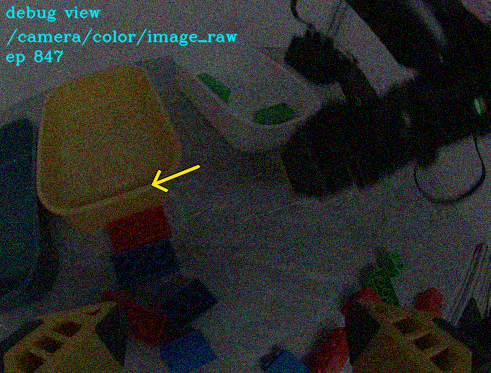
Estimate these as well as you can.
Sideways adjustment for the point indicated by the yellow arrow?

left 80 mm

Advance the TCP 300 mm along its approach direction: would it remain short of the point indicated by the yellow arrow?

no

